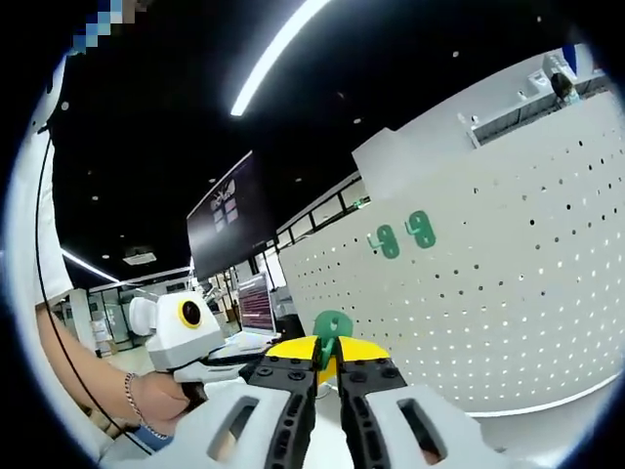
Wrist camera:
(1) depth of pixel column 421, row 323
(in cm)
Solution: 24.1 centimetres
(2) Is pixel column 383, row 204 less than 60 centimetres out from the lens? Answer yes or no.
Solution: Yes
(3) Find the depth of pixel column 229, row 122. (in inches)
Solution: 73.1 inches
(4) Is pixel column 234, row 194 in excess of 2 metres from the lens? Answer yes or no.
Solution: No
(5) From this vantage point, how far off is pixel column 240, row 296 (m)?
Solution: 0.934 metres
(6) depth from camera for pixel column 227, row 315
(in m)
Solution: 4.093 metres
